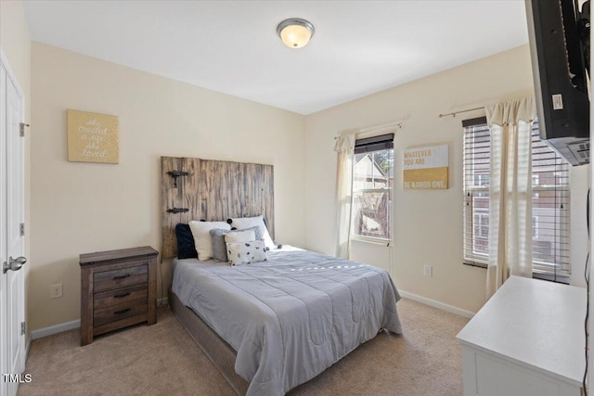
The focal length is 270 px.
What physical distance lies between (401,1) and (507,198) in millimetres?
1905

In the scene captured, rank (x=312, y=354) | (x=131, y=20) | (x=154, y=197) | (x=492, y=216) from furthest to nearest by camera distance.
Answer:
1. (x=154, y=197)
2. (x=492, y=216)
3. (x=131, y=20)
4. (x=312, y=354)

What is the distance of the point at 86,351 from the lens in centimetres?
215

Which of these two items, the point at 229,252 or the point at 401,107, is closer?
the point at 229,252

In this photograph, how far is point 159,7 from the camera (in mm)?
1930

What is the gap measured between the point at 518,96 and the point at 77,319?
457 centimetres

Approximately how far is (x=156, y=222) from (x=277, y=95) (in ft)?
7.13

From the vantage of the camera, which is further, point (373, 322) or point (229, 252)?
point (229, 252)

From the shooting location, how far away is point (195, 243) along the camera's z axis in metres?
2.97

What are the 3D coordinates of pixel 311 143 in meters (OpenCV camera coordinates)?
(0.24, -0.90, 4.40)

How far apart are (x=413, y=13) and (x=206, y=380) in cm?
300

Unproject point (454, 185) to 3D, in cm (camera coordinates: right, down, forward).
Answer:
(165, -14, 283)

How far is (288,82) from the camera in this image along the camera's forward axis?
10.4ft

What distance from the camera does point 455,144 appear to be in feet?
9.25

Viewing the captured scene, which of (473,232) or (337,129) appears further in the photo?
(337,129)

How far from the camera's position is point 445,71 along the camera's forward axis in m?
2.87

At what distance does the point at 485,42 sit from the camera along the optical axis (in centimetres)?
234

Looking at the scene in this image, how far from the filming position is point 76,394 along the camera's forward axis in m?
1.71

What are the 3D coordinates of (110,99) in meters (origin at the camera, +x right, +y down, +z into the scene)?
(-1.88, -0.99, 2.72)

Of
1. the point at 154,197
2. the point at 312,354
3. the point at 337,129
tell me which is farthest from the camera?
the point at 337,129

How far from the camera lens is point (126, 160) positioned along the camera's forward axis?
2.81 meters

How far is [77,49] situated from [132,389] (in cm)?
289

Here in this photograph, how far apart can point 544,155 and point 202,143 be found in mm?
3486
